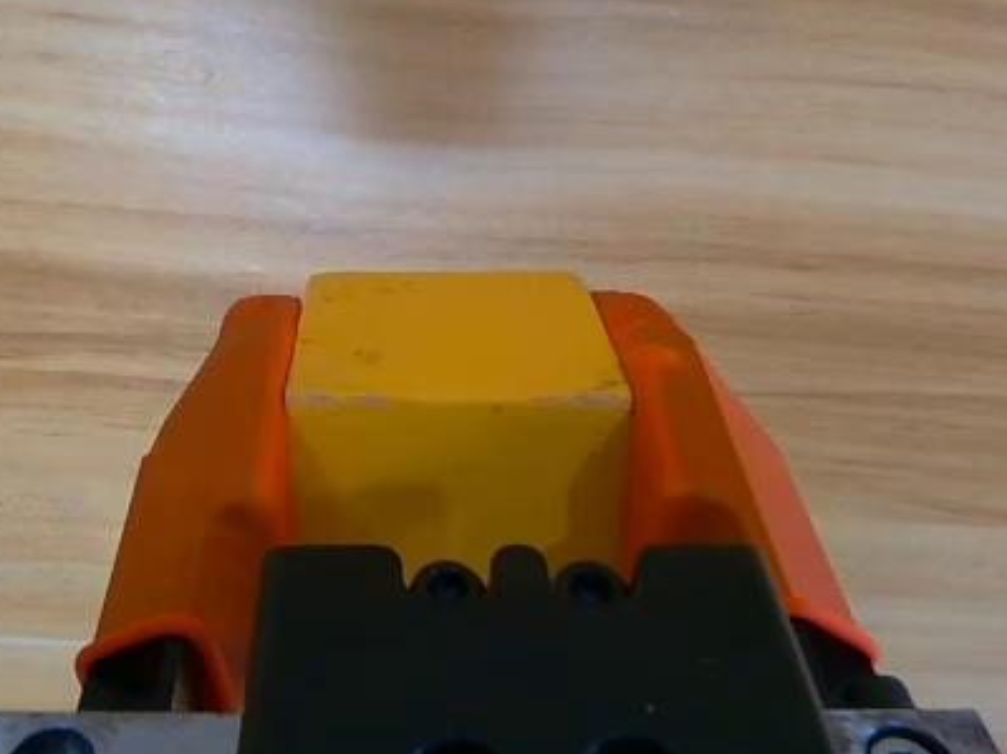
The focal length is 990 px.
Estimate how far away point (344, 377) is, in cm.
11.4
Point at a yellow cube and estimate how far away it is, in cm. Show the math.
Location: (460, 399)
Edge pixels: (291, 424), (627, 424)
Size in pixels = 627 - 291 = 336 px
Real size: about 3.8 cm
Depth = focal length * real size / size in pixels = 990 * 3.8 / 336 = 11.2 cm
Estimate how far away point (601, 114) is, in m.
0.218
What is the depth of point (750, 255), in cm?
23.5
